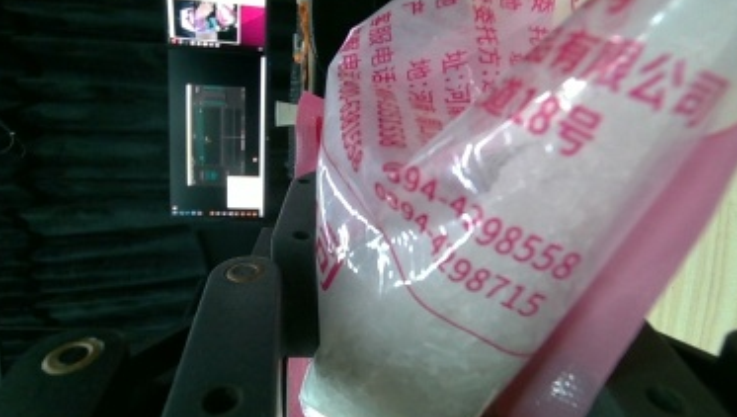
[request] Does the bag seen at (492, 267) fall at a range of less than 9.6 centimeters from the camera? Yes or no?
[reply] yes
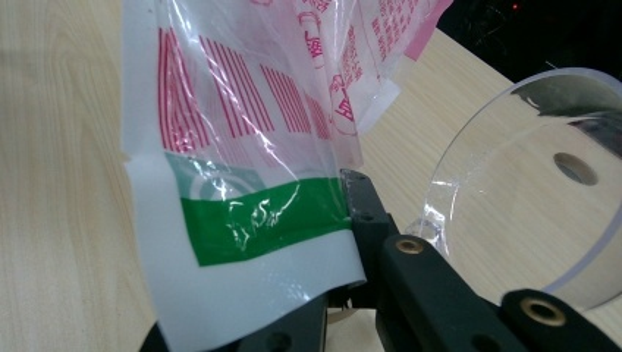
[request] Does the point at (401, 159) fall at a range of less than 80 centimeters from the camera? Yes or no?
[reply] yes
